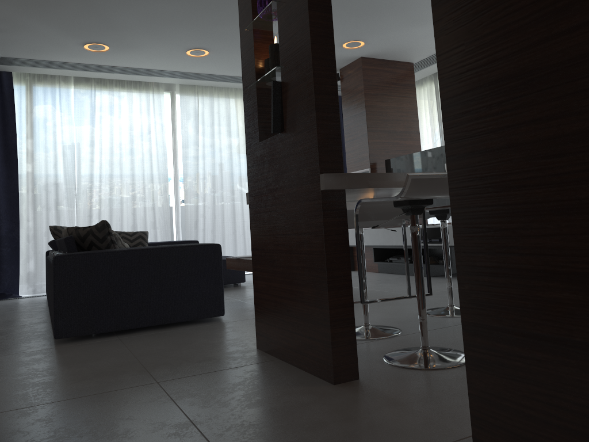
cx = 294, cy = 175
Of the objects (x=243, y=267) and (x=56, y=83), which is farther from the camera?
(x=56, y=83)

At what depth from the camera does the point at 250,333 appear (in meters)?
2.83

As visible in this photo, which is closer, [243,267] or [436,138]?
[243,267]

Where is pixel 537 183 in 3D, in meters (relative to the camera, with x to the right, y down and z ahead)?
(0.51, 0.02, 1.07)

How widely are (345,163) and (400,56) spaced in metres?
2.09

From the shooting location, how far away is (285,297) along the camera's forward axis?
217cm

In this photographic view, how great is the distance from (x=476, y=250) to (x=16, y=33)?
16.1ft

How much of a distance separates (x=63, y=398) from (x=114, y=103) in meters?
5.09

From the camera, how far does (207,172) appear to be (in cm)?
683

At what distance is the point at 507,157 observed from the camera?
3.73ft

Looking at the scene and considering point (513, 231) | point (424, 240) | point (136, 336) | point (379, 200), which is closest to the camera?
point (513, 231)

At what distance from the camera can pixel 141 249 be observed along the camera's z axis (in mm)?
3118

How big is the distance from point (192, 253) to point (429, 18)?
11.1ft

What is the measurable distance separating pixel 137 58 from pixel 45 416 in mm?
4591

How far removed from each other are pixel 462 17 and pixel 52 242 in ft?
14.2

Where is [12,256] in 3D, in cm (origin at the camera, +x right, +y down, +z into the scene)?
(-314, 91, 566)

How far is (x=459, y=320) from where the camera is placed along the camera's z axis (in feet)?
9.23

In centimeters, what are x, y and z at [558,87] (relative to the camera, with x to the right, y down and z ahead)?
(53, -18, 103)

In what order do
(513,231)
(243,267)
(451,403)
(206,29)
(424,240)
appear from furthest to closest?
(206,29) → (243,267) → (424,240) → (451,403) → (513,231)

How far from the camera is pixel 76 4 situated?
4285 millimetres

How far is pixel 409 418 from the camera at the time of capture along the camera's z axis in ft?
4.81

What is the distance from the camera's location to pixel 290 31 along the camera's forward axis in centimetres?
210

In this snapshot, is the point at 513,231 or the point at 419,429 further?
the point at 419,429
